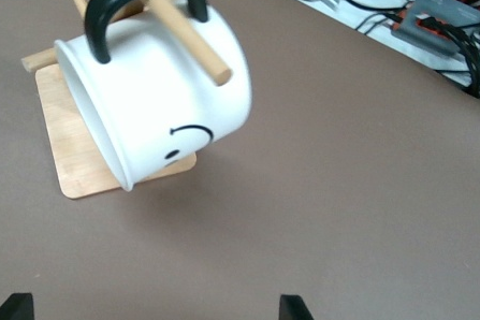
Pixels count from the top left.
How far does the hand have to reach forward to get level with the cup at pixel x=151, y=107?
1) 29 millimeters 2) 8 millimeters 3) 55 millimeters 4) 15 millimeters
3
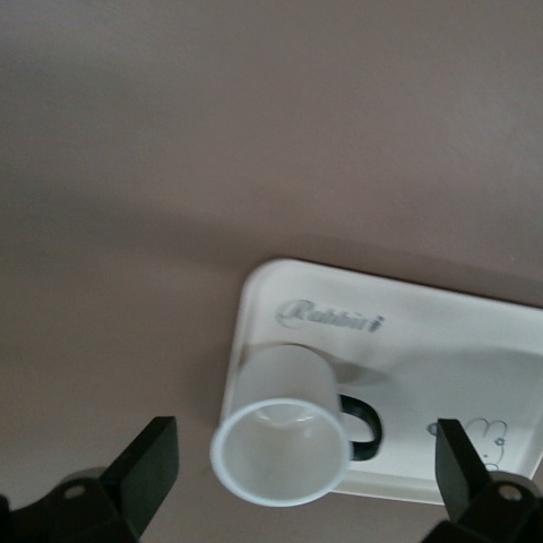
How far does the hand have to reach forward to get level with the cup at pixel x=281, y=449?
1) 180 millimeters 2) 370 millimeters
1
